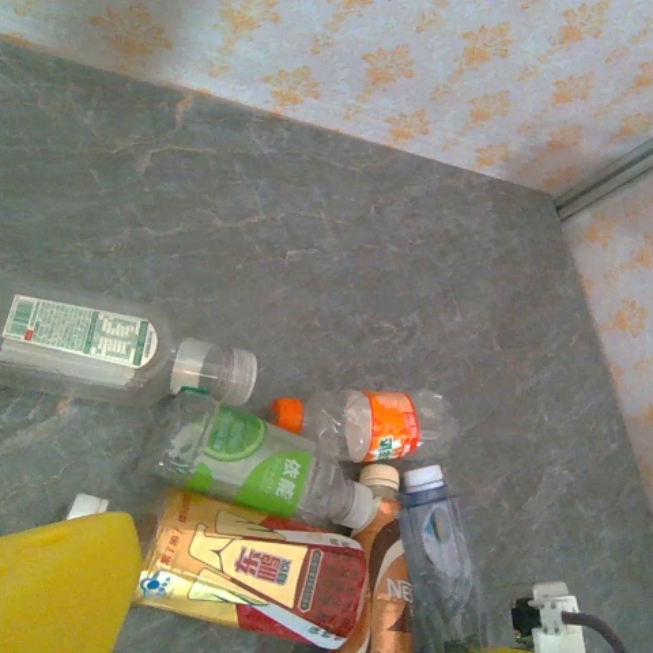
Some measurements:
If you convert top-origin pixel y to y-up coordinates using y' = height - y, which has the larger y', the brown bottle at <381, 631> or the white cap at <421, 479>? Return JSON. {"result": "the white cap"}
Viewed upside down, would the brown bottle at <381, 631> look higher in the photo than the white cap at <421, 479>? Return JSON. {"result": "yes"}
